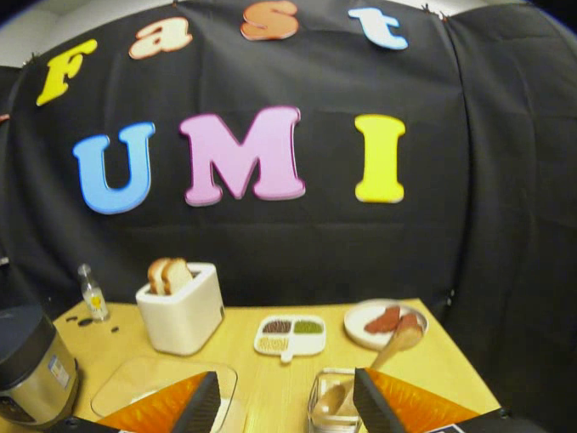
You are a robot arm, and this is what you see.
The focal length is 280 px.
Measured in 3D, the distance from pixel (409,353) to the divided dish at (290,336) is 27.4 centimetres.
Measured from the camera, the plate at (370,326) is 57.9 centimetres away.
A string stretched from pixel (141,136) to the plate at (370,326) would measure 87.2 centimetres.
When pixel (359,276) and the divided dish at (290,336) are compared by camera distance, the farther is pixel (359,276).
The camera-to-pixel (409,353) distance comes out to 46.6 centimetres.
